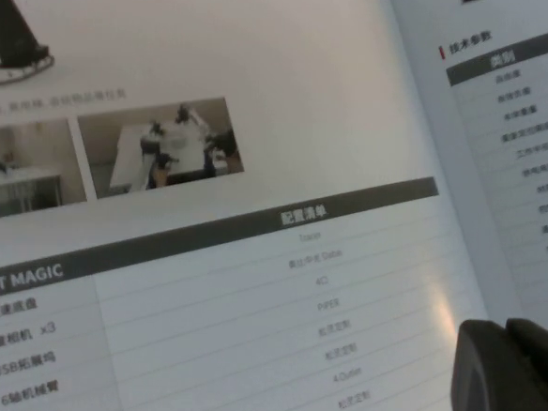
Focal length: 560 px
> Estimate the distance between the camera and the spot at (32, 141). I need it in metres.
0.174 metres
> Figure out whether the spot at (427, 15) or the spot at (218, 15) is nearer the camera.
the spot at (218, 15)
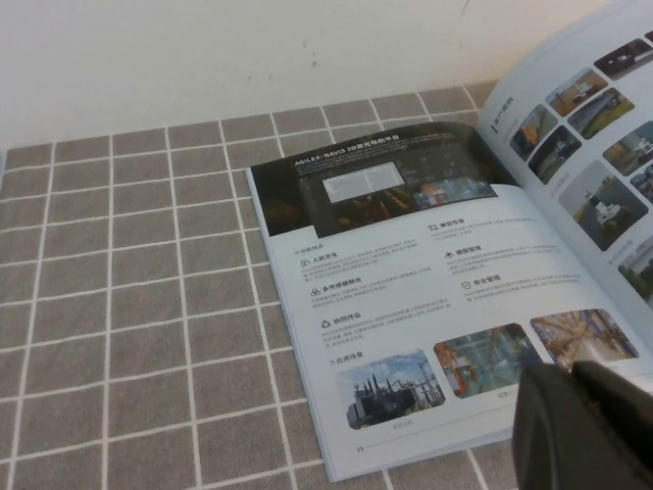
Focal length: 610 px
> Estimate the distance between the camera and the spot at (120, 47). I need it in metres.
0.502 metres
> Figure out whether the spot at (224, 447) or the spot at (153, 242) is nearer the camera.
the spot at (224, 447)
